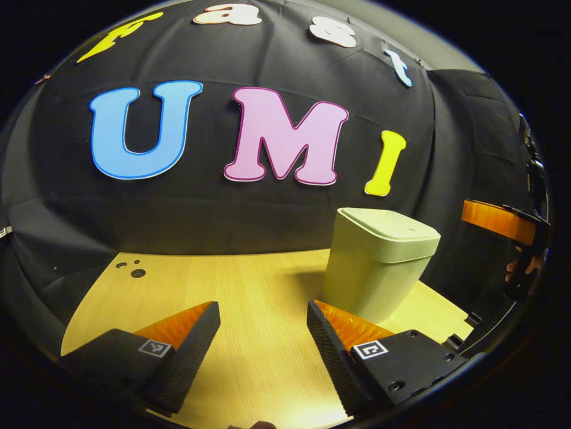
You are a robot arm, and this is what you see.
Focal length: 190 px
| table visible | Yes |
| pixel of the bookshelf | Not in view |
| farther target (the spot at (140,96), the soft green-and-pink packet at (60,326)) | No soft green-and-pink packet in this image |
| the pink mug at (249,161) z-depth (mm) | Pink mug not found |
